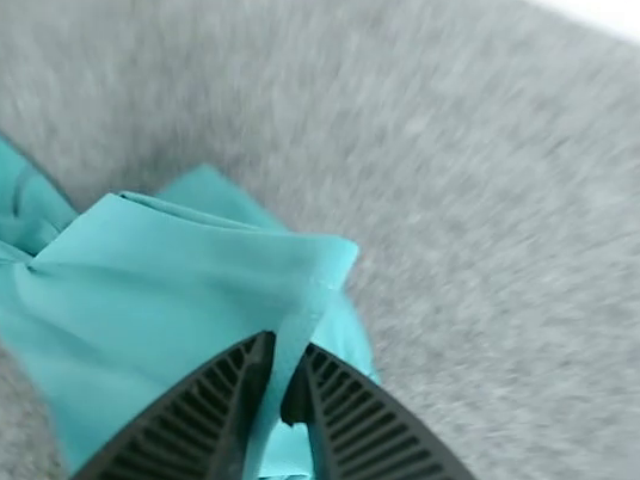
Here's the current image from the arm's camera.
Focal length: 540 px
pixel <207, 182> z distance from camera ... 11.5 in
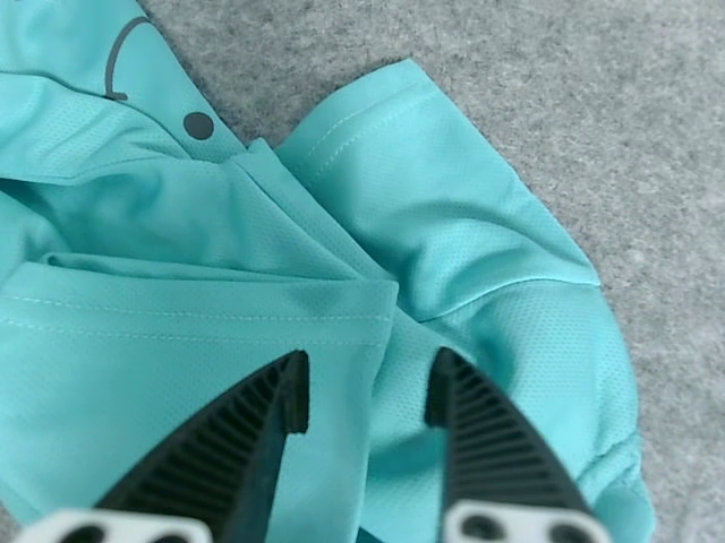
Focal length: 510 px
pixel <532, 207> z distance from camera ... 6.5 in
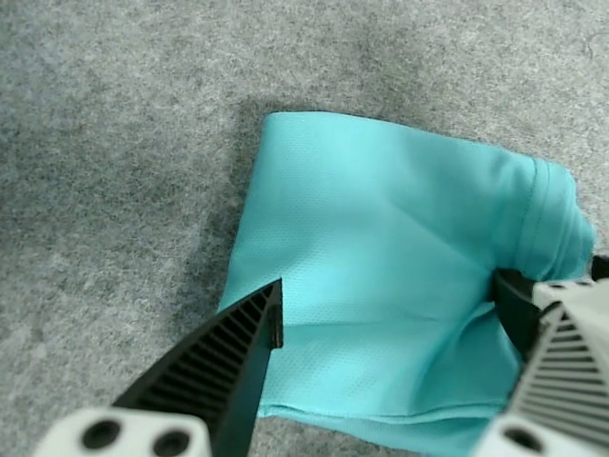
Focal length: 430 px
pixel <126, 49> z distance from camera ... 8.1 in
